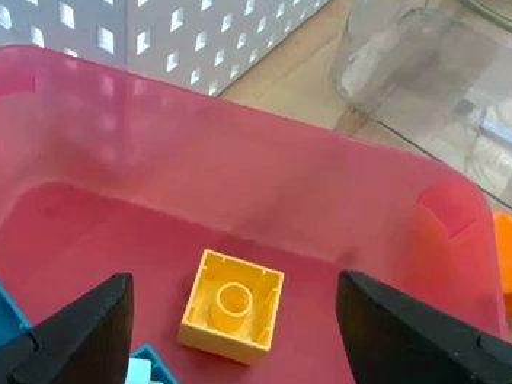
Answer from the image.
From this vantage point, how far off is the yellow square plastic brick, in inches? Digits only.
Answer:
6.6
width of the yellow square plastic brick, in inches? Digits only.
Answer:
1.2
